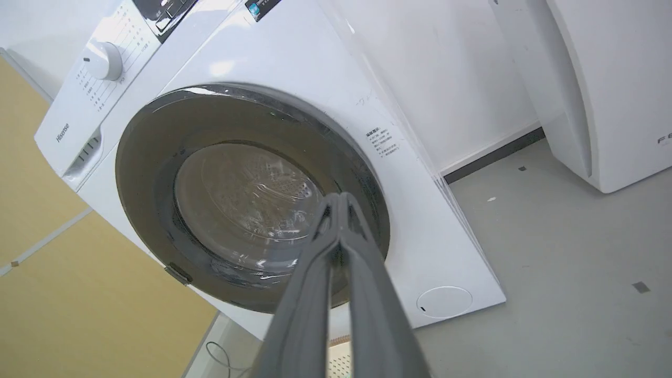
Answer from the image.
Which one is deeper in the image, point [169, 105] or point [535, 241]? point [535, 241]
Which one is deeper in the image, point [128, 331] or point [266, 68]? point [128, 331]
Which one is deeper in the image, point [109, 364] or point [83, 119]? point [109, 364]
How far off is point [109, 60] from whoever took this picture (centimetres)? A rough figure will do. 36
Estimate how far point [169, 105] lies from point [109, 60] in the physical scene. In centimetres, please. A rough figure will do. 12
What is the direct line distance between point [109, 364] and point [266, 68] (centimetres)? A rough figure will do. 111
